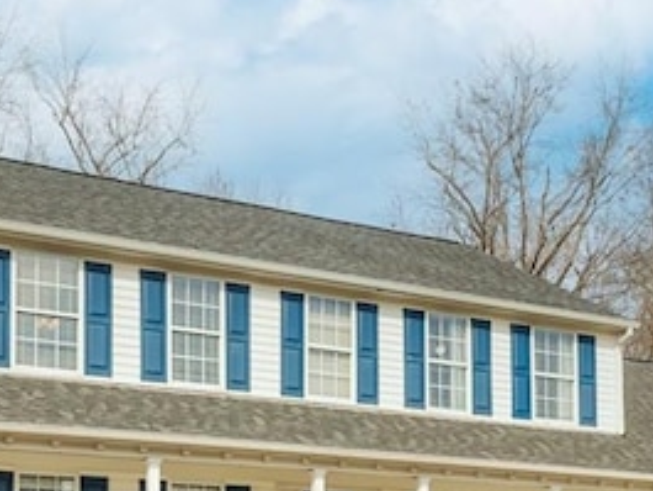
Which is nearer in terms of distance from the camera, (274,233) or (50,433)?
(50,433)

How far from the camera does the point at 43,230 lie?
2067cm

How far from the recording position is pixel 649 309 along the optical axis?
42.2m

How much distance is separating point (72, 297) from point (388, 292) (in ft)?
16.3

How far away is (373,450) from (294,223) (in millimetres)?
5836

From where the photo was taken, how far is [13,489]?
2001 cm

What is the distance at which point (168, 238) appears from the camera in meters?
22.5

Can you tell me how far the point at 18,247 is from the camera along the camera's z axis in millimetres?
20843

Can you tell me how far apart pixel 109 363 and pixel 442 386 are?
18.5 feet

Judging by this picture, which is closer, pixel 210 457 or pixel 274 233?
pixel 210 457

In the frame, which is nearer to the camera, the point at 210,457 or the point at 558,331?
the point at 210,457

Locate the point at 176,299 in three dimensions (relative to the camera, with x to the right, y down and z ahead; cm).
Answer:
(-204, 74, 2213)

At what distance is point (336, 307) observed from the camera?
2365cm

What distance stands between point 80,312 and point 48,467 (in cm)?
216

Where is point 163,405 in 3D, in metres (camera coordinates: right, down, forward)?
(-2.10, 2.07, 20.96)

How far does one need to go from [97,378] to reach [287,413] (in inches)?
108

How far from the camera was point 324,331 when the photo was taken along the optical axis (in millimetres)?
23502

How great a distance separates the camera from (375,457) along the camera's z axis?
70.6ft

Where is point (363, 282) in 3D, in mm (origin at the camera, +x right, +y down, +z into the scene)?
(531, 534, 23475)

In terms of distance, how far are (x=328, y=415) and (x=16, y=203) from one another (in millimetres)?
5175

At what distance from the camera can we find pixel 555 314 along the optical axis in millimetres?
25531
